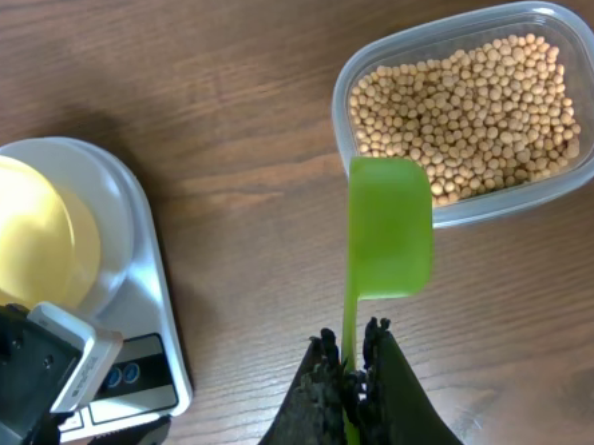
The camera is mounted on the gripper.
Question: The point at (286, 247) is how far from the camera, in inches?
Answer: 13

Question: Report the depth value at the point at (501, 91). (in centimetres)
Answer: 27

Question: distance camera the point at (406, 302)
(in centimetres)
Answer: 31

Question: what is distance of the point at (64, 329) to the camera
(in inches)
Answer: 9

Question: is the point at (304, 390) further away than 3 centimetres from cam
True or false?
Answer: True.

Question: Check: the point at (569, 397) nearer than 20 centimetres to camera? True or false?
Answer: False.

